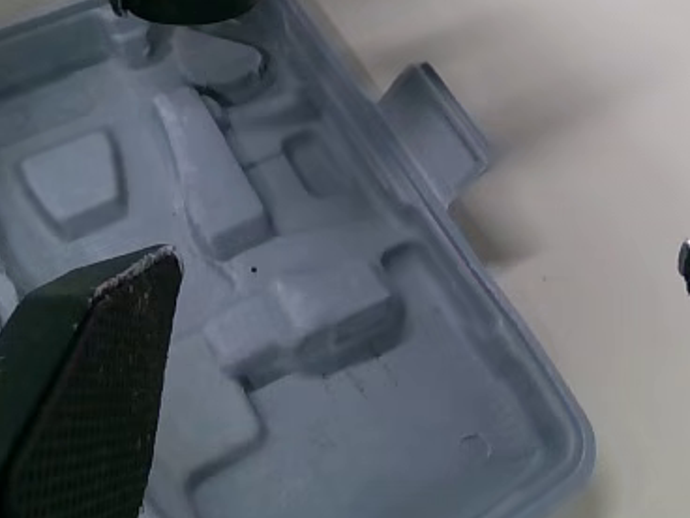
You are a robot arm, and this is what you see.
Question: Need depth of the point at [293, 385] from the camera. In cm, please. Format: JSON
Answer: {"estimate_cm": 19.8}

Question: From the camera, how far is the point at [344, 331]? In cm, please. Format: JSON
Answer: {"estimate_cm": 20.1}

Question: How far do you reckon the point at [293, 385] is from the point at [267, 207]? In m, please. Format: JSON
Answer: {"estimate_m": 0.052}

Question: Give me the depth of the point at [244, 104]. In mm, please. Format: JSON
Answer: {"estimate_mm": 231}

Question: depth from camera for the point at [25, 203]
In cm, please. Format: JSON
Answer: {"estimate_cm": 21.3}

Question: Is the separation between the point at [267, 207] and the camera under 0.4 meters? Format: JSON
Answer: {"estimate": true}

